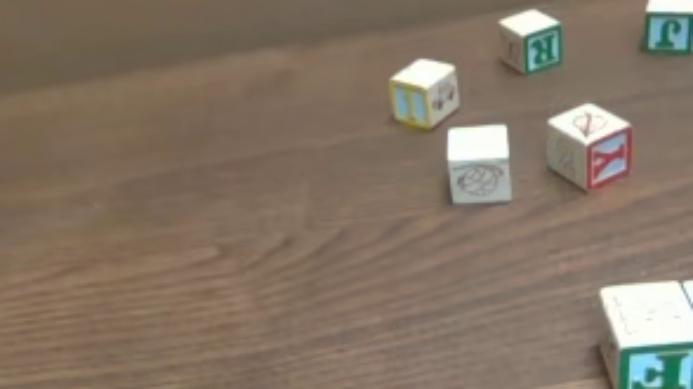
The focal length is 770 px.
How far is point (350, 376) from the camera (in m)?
0.313
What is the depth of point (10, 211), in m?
0.479
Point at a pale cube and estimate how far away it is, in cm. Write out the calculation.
Location: (590, 137)
Edges: (590, 104), (590, 189)
Apparent size = 189 − 104 = 85 px
Actual size ≈ 4.4 cm
Depth = focal length × actual size / apparent size = 770 × 4.4 / 85 = 39.9 cm
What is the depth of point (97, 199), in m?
0.471
